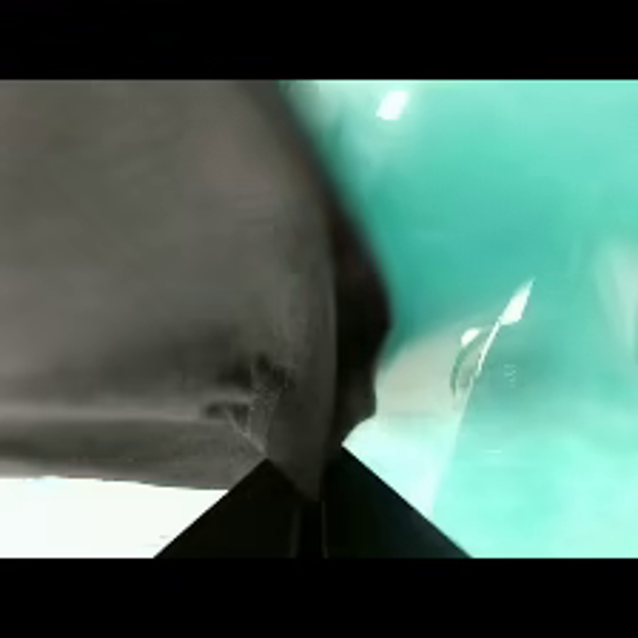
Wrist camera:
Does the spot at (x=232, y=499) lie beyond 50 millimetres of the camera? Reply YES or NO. YES
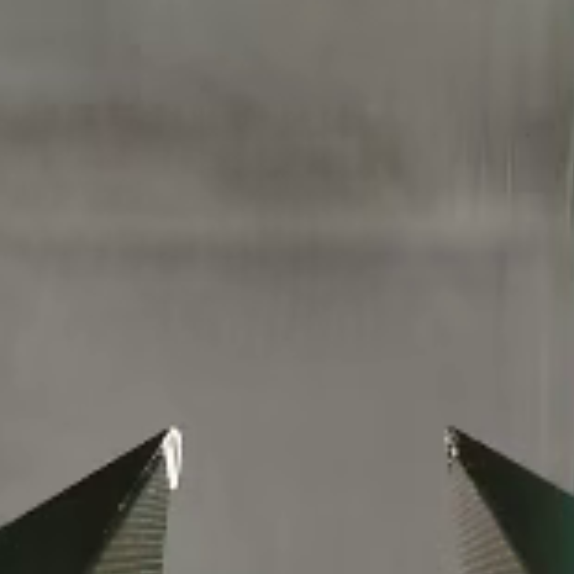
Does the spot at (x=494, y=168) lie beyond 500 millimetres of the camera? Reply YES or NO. NO
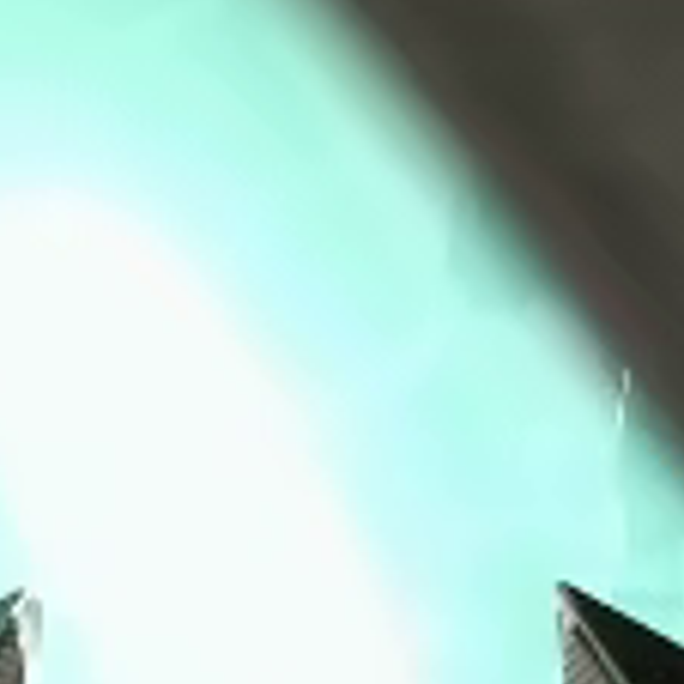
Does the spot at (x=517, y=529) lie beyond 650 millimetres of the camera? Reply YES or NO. NO
